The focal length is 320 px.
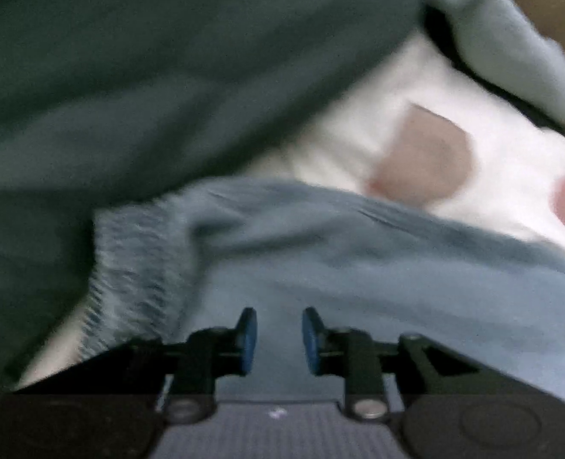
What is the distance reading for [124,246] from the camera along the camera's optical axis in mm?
157

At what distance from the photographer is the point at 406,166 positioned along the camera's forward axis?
0.753 feet

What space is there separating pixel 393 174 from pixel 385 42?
100 mm

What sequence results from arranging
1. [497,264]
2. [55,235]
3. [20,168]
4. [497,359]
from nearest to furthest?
1. [20,168]
2. [55,235]
3. [497,359]
4. [497,264]

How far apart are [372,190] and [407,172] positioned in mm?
32

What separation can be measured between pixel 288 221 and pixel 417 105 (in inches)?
5.85

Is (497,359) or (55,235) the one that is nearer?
(55,235)

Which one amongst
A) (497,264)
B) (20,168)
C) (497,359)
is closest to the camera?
(20,168)

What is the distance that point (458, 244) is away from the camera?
8.05 inches

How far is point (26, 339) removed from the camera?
157mm

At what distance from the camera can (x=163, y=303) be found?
15.9 cm

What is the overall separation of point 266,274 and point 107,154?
114 mm

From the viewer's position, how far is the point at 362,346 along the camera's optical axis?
89 mm

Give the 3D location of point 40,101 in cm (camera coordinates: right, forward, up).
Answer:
(-10.8, 10.2, 5.7)

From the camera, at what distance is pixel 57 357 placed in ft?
0.580

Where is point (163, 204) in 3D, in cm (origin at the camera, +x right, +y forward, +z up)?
(-6.8, 17.3, 1.4)

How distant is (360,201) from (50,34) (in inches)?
7.77

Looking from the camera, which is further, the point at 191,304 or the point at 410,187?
the point at 410,187

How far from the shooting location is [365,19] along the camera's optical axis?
0.550ft

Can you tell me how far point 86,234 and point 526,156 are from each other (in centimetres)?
34.1

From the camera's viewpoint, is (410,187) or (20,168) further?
(410,187)

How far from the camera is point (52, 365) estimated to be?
17.3 cm

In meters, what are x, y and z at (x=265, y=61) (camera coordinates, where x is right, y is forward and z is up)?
(-0.009, 0.161, 0.094)
